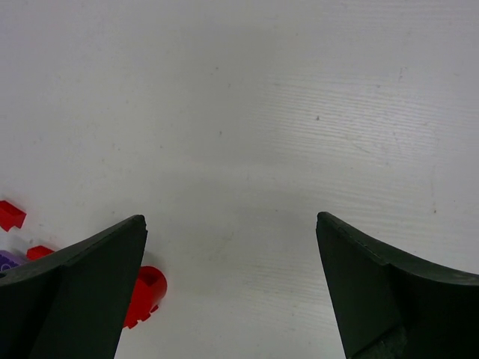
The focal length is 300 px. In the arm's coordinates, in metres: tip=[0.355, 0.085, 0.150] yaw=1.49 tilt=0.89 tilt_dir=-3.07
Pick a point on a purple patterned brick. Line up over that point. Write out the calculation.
Purple patterned brick: at (9, 261)
Where the gripper would land: (261, 203)
Gap right in the picture ≈ -0.257 m
Gap up in the picture ≈ -0.058 m
Picture right, in the arm's axes = (cos(yaw), sin(yaw)) = (cos(1.49), sin(1.49)) = (0.081, 0.997)
Picture up, in the arm's axes = (-sin(yaw), cos(yaw)) = (-0.997, 0.081)
Move = gap right × picture right + gap up × picture up = -0.257 × (0.081, 0.997) + (-0.058) × (-0.997, 0.081) = (0.037, -0.261) m
Goal = tip + move = (0.355, 0.085) + (0.037, -0.261) = (0.392, -0.176) m
Distance to move = √(0.037² + (-0.261)²) = 0.264 m
Lined up before the move (within 0.02 m)? 0.264 ≥ 0.02, so no
